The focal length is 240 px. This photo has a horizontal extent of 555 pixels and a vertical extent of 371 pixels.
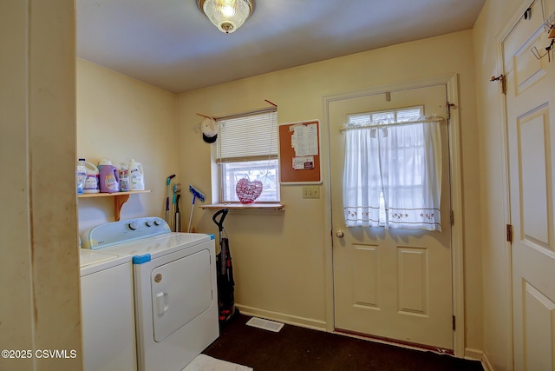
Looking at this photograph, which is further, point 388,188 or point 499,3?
point 388,188

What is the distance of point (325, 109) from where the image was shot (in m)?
2.12

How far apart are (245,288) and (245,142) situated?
1.50m

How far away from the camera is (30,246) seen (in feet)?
1.46

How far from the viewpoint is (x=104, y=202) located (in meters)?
2.10

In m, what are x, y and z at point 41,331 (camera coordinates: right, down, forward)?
(-0.43, 0.26, 0.44)

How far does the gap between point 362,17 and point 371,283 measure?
1950 millimetres

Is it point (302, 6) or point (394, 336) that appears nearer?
point (302, 6)

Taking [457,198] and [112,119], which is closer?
[457,198]

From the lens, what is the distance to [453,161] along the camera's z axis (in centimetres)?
176

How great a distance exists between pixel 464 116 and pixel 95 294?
8.51ft

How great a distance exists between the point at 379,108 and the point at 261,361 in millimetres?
2141

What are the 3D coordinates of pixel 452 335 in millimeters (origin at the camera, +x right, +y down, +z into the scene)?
(1285, 1103, 1797)

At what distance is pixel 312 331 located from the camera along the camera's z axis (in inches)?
85.0

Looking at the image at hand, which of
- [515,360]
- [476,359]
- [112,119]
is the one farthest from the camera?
[112,119]

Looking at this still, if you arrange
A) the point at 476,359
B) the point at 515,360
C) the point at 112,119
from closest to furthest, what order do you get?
1. the point at 515,360
2. the point at 476,359
3. the point at 112,119

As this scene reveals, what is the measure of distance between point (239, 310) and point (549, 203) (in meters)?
2.45

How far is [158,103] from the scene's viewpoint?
2.60 meters

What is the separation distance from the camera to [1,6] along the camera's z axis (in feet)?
1.33

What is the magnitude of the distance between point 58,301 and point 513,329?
1.91 meters

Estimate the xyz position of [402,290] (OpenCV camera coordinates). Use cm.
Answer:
(98, 82, 192)

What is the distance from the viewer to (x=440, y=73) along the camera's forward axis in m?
1.79

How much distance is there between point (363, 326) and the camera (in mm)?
2043
